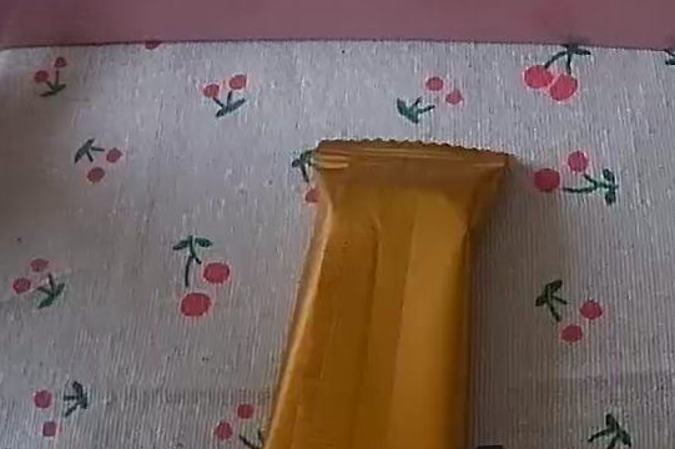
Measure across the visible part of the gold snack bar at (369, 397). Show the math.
Actual size ≈ 3.4 cm
Opposite edges: (275, 388), (469, 407)
Apparent size = √((469 − 275)² + (407 − 388)²) = 195 px
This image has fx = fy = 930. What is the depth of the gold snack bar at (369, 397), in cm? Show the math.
Depth = focal length × actual size ÷ apparent size = 930 × 3.4 ÷ 195 = 16.2 cm
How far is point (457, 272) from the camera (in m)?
0.170
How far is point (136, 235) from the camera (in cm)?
20.0
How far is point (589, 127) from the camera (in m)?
0.194
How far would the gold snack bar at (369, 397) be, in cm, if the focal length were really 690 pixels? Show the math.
Depth = focal length × actual size ÷ apparent size = 690 × 3.4 ÷ 195 = 12.0 cm
